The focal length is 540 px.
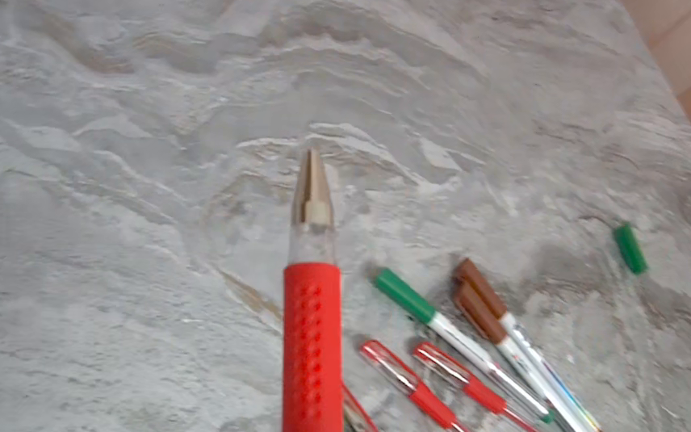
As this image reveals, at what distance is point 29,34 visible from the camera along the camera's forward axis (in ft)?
0.913

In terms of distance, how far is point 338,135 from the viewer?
1.183 ft

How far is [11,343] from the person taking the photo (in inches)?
8.33

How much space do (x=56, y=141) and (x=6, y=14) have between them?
7.1 cm

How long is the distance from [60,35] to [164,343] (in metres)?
0.164

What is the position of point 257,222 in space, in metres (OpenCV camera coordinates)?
(-0.050, 0.005, 0.299)

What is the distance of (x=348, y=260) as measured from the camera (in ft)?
1.048

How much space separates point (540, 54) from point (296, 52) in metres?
0.277

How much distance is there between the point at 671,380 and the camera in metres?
0.433

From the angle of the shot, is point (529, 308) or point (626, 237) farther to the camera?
point (626, 237)

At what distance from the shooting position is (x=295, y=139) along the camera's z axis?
33.9cm

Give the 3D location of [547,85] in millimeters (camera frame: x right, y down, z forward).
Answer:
(182, -107, 525)

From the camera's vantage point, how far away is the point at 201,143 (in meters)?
0.303

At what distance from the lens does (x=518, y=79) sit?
1.658ft

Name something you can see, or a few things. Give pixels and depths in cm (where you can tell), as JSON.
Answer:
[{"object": "loose green cap", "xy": [630, 249], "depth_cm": 46.7}, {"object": "clear pen", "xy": [312, 357]}]

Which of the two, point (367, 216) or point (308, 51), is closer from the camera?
point (367, 216)

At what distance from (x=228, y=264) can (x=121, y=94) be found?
0.104 metres

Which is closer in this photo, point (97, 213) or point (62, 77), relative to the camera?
point (97, 213)
